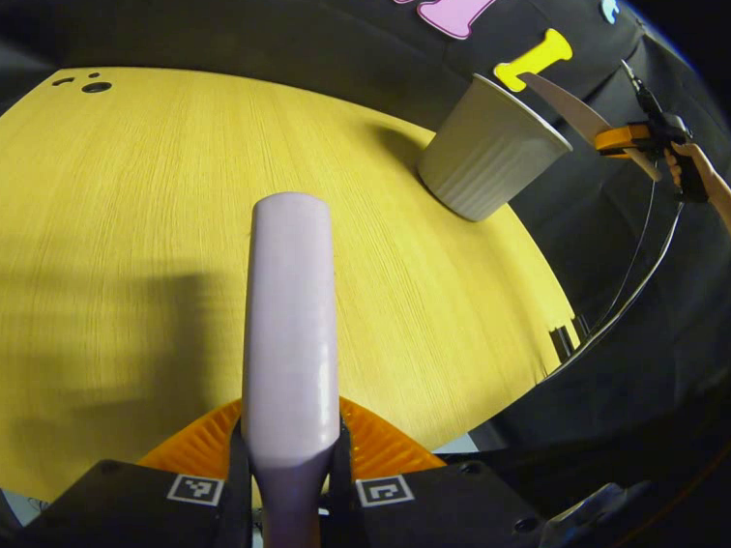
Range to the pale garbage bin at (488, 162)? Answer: 37.8 centimeters
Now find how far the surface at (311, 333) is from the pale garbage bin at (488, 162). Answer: 38.4 centimeters
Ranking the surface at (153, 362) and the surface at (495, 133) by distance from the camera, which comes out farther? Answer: The surface at (495, 133)
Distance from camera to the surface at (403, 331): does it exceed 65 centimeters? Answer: No
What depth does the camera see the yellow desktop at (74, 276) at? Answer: 14.8 centimeters
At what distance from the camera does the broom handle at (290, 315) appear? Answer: 10.7 centimeters
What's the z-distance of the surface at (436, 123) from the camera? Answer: 67.7 centimeters
